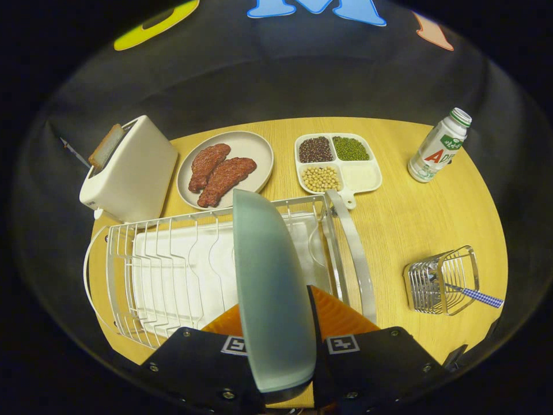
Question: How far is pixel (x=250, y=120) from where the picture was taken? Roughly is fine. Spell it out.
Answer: fifty-four centimetres

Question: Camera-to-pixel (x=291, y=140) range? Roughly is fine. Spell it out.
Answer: thirty-nine centimetres

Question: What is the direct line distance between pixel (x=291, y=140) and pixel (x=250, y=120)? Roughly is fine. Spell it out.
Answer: twenty-four centimetres

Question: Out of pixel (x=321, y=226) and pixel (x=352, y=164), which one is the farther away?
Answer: pixel (x=352, y=164)

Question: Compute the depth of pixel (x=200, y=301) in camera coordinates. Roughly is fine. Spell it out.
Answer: twenty-four centimetres

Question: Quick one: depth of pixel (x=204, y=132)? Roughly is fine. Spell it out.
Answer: forty-five centimetres

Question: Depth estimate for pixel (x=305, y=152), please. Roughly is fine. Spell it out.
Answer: thirty-five centimetres

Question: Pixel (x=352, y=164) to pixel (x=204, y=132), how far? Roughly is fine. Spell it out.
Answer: thirty-nine centimetres

